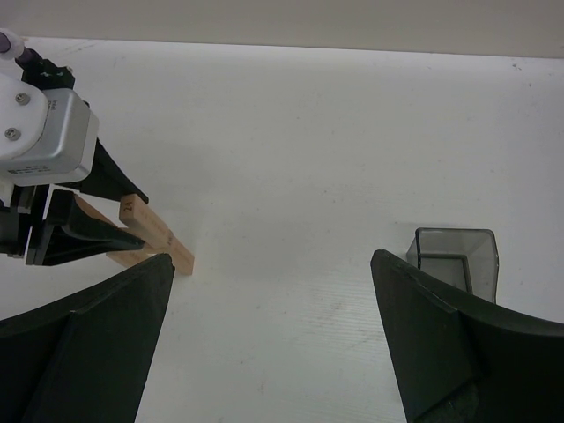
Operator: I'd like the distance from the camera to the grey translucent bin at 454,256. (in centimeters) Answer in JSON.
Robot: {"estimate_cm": 41.4}
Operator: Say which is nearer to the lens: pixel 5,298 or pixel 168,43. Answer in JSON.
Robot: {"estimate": "pixel 5,298"}
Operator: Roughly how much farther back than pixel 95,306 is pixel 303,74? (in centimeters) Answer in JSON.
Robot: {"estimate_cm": 48.9}
